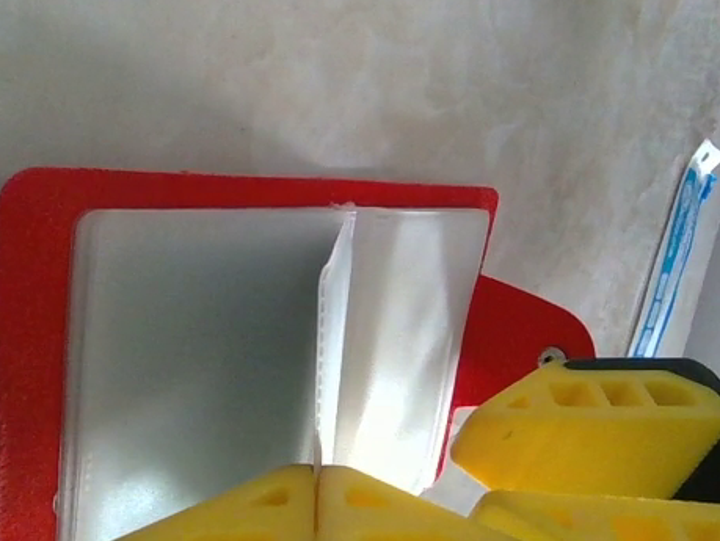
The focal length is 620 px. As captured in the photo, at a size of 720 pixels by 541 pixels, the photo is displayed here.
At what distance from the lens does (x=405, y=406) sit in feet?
0.587

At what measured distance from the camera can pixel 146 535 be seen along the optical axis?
6.7 cm

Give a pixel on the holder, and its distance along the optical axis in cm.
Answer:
(27, 363), 9.0 cm

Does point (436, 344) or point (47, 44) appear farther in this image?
point (436, 344)

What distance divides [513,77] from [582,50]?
56 millimetres

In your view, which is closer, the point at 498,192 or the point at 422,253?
the point at 422,253

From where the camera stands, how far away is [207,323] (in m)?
0.114

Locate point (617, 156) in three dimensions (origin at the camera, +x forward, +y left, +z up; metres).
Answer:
(0.303, -0.122, 0.054)

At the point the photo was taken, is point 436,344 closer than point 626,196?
Yes

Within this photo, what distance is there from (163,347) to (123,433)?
0.017 m

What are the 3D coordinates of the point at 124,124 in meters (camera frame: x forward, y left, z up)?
(0.097, 0.038, 0.024)

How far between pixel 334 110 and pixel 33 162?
0.222 feet

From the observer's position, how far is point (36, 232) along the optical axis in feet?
0.285

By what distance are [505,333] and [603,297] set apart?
0.168m

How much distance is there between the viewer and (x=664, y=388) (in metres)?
0.161

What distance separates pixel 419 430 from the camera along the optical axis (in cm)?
19.0

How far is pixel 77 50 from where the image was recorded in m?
0.088

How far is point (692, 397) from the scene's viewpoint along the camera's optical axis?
0.157m
